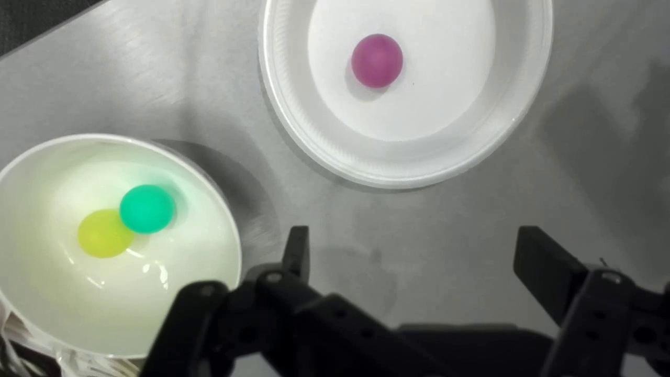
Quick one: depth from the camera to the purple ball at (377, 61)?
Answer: 27.8cm
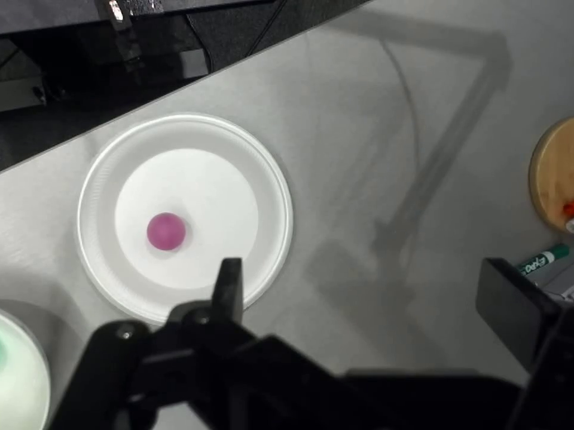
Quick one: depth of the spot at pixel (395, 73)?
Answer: 52.6cm
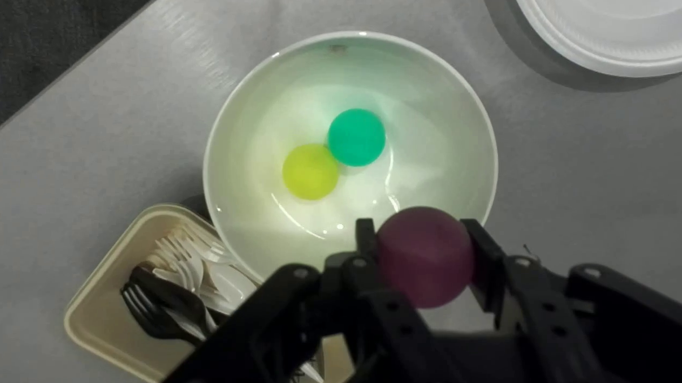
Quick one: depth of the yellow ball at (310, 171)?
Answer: 27.1cm
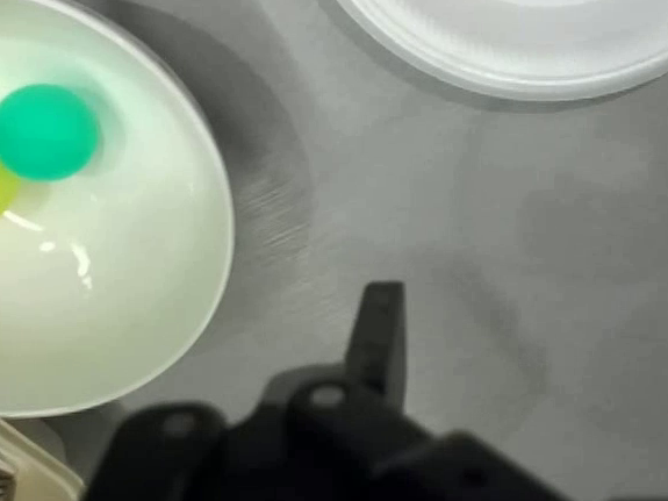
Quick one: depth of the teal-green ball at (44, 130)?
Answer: 35.6cm
